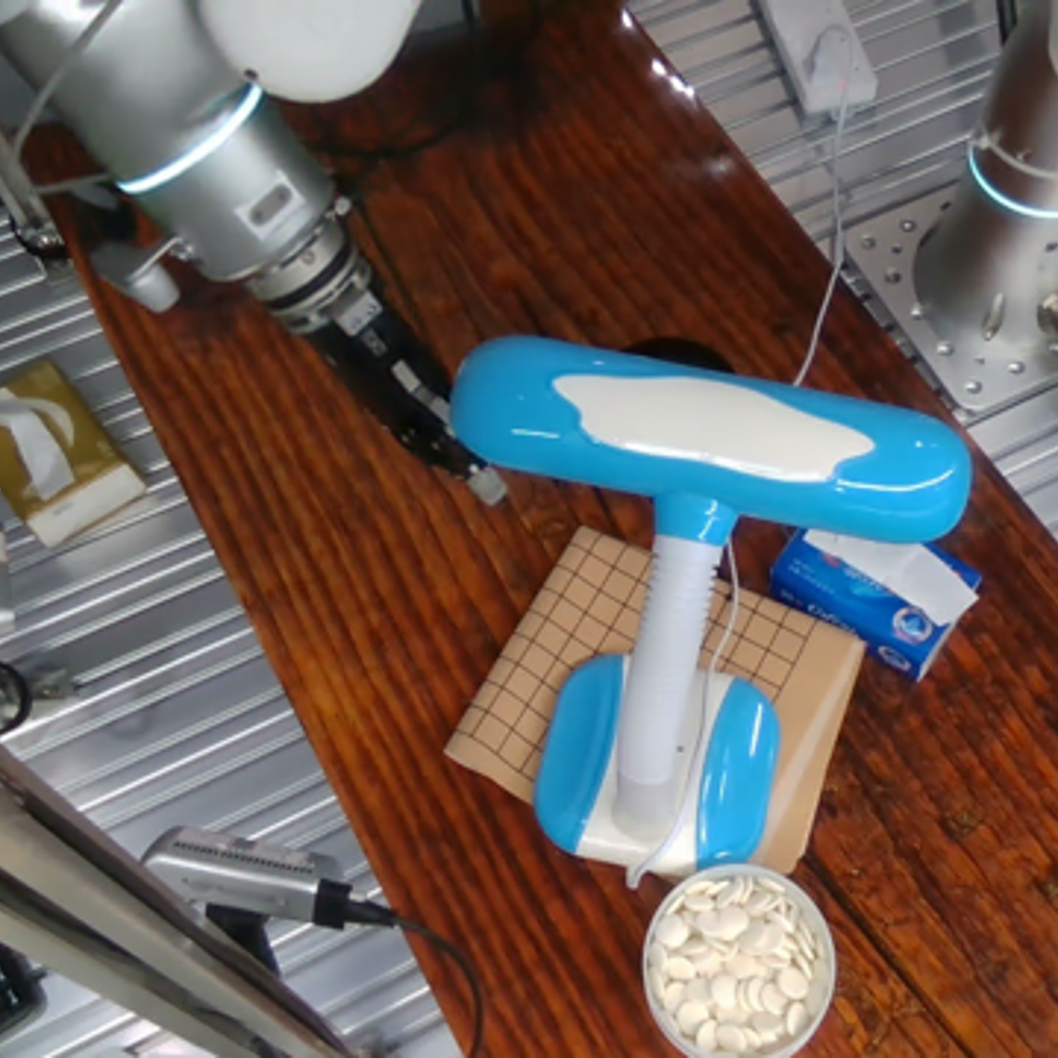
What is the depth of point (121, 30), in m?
0.70
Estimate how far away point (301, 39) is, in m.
0.64
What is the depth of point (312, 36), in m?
0.64
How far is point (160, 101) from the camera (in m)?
0.73
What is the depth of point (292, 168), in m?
0.79
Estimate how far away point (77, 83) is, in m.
0.72
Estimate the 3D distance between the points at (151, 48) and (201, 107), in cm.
4.2
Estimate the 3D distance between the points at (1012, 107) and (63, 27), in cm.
64.7
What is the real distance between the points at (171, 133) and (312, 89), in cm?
13.5
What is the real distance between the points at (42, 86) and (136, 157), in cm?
5.6
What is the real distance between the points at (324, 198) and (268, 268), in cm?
5.5
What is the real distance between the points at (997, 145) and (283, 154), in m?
0.55
